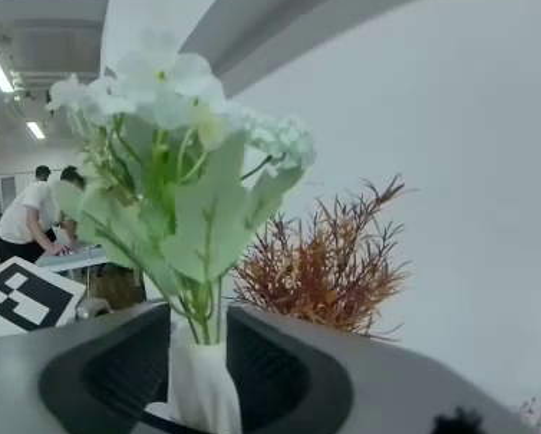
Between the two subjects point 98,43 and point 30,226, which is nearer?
point 30,226

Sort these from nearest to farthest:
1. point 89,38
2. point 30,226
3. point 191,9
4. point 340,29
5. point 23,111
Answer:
point 340,29
point 191,9
point 30,226
point 89,38
point 23,111

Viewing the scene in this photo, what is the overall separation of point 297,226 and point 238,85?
432 millimetres

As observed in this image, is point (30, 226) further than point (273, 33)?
Yes

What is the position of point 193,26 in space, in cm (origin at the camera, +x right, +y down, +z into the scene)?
(-16.4, -49.3, 41.4)

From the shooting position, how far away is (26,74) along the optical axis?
1127mm

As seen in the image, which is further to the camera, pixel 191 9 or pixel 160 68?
pixel 191 9

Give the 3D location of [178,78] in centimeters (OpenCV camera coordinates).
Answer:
(-4.0, -6.6, 8.4)

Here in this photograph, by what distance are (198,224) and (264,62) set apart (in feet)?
1.870

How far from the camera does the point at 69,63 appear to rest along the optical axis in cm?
151.4

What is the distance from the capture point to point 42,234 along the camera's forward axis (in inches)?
33.26

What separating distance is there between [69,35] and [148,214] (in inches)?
114.67

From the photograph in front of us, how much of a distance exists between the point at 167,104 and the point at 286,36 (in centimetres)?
52.1

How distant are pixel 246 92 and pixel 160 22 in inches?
19.02

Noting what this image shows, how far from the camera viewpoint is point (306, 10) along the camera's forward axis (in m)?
0.380

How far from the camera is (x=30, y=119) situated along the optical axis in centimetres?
200.8

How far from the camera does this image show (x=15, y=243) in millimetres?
827

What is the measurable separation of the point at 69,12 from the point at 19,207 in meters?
1.306

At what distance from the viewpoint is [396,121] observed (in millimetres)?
343

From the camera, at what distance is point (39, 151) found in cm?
272.7

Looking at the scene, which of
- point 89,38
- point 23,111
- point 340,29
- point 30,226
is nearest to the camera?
point 340,29

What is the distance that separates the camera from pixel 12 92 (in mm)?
1199

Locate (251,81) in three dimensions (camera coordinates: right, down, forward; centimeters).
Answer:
(-3.3, -37.1, 53.7)
